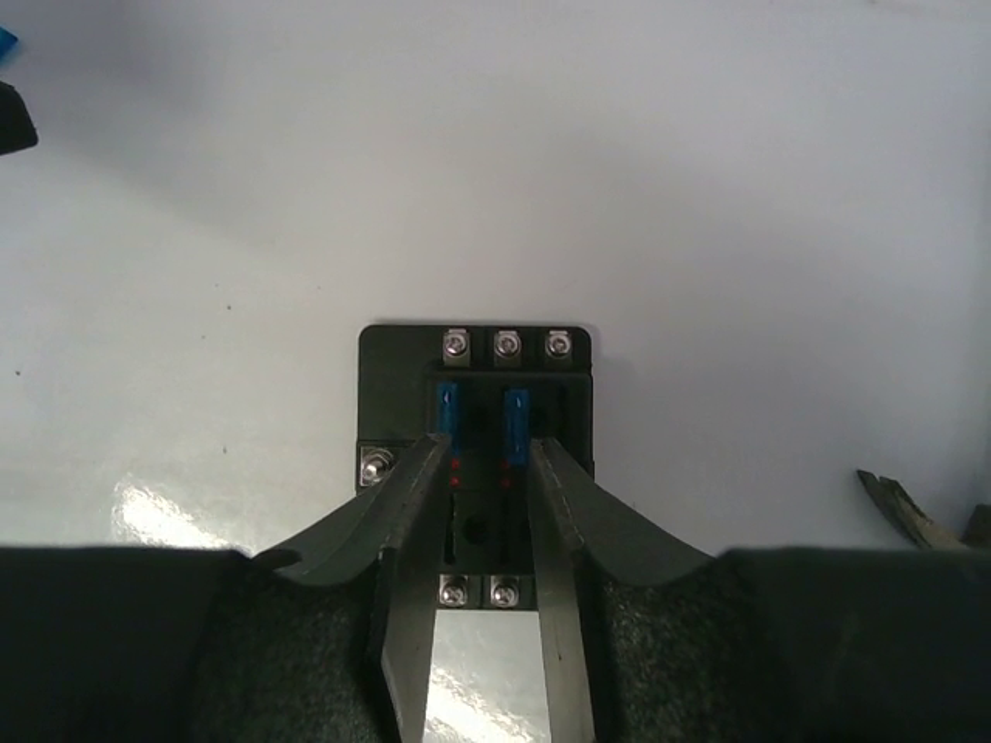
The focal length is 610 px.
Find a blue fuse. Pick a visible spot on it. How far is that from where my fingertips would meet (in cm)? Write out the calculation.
Where the fingertips would meet: pixel (476, 449), depth ≈ 14.9 cm
Blue fuse: pixel (517, 398), depth ≈ 16.4 cm
Forward = object depth − fingertip depth = 16.4 − 14.9 = 1.5 cm
Right of the fingertips ≈ 1.1 cm
Down from the fingertips ≈ -1.2 cm
Straight-line distance = √(forward² + right² + down²) = √(1.5² + 1.1² + (-1.2)²) = 2.2 cm
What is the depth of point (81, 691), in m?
0.029
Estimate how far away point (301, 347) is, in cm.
18.8
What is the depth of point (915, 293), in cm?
18.3
